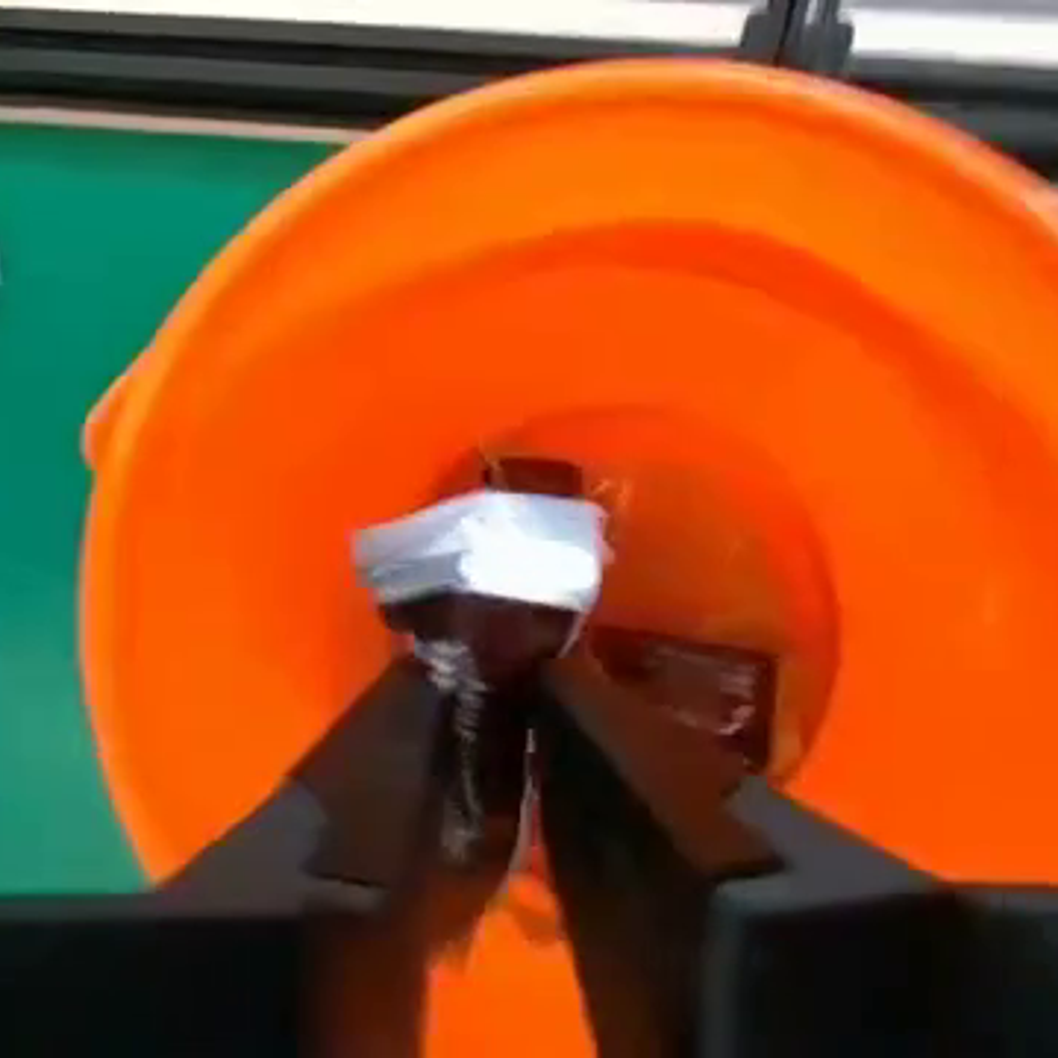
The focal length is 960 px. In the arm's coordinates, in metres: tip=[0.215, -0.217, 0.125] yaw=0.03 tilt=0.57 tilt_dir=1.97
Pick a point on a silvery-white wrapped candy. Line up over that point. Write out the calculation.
Silvery-white wrapped candy: pixel (477, 551)
Going straight down, the gripper lands at: (502, 690)
Gap right in the picture ≈ -0.001 m
Gap up in the picture ≈ 0.015 m
Picture right, in the arm's axes = (cos(yaw), sin(yaw)) = (cos(0.03), sin(0.03)) = (1.000, 0.030)
Picture up, in the arm's axes = (-sin(yaw), cos(yaw)) = (-0.030, 1.000)
Move = gap right * picture right + gap up * picture up = -0.001 * (1.000, 0.030) + 0.015 * (-0.030, 1.000) = (-0.001, 0.015) m
New position = tip + move = (0.215, -0.217) + (-0.001, 0.015) = (0.214, -0.202) m
Length of the move = sqrt((-0.001)^2 + 0.015^2) = 0.015 m
Already lined up (within 0.02 m)? 0.015 < 0.02, so yes
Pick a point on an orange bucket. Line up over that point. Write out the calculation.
Orange bucket: pixel (980, 442)
Going straight down, the gripper lands at: (502, 690)
Gap right in the picture ≈ 0.067 m
Gap up in the picture ≈ 0.037 m
Picture right, in the arm's axes = (cos(yaw), sin(yaw)) = (cos(0.03), sin(0.03)) = (1.000, 0.030)
Picture up, in the arm's axes = (-sin(yaw), cos(yaw)) = (-0.030, 1.000)
Move = gap right * picture right + gap up * picture up = 0.067 * (1.000, 0.030) + 0.037 * (-0.030, 1.000) = (0.066, 0.039) m
New position = tip + move = (0.215, -0.217) + (0.066, 0.039) = (0.281, -0.178) m
Length of the move = sqrt(0.066^2 + 0.039^2) = 0.077 m
Already lined up (within 0.02 m)? 0.077 >= 0.02, so no
